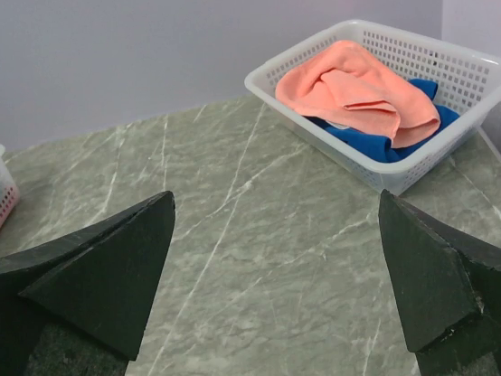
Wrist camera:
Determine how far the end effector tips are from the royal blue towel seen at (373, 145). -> 29.9 cm
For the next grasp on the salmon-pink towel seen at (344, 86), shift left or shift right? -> right
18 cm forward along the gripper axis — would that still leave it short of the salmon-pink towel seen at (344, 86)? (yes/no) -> yes
